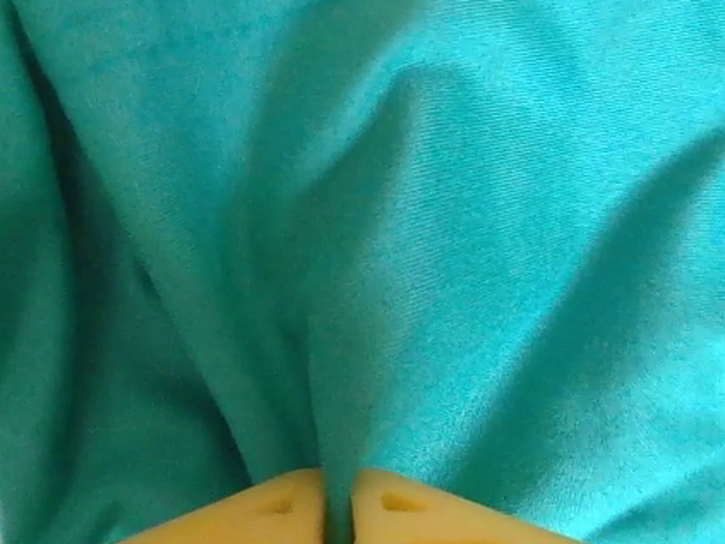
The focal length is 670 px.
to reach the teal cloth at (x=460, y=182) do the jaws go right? Yes
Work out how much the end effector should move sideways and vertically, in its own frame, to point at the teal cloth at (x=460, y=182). 2.2 centimetres to the right; 3.1 centimetres up
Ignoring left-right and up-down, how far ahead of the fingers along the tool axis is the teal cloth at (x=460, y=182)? ~4.3 centimetres
